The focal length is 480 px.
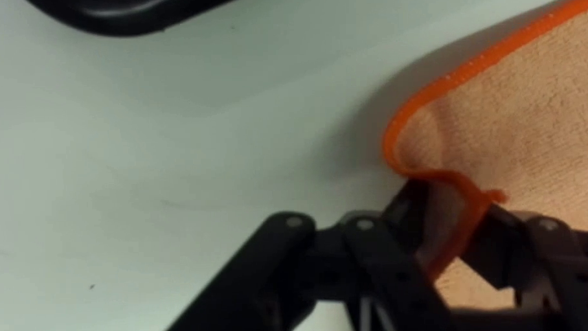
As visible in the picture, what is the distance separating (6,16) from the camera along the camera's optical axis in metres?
0.171

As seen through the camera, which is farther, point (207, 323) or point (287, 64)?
point (287, 64)

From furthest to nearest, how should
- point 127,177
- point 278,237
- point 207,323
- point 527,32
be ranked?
point 127,177, point 527,32, point 278,237, point 207,323

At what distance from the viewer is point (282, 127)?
0.179 metres

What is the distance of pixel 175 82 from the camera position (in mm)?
176

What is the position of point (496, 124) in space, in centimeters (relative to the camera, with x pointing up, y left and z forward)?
(1.5, -7.6, 17.2)

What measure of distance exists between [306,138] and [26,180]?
10.4 cm

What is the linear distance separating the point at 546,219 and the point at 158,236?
138 millimetres

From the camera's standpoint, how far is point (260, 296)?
10.0 centimetres

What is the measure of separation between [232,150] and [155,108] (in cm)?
3.1

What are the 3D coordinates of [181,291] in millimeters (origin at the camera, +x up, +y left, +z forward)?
(-50, 44, 196)

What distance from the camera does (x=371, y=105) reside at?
176 millimetres

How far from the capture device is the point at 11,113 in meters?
0.180

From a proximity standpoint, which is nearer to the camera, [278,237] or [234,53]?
[278,237]

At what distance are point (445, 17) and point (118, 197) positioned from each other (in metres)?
0.139

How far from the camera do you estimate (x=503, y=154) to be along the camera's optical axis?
0.175 meters

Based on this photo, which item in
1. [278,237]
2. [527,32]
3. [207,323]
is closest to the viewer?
[207,323]

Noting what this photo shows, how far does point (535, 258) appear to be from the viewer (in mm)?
104

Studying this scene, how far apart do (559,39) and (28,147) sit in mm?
198

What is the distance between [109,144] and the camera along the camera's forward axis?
0.597ft

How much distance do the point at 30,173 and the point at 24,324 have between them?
0.063 m

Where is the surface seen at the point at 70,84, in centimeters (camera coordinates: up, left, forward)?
(2.9, 7.9, 17.7)

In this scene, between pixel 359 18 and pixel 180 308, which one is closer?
pixel 359 18
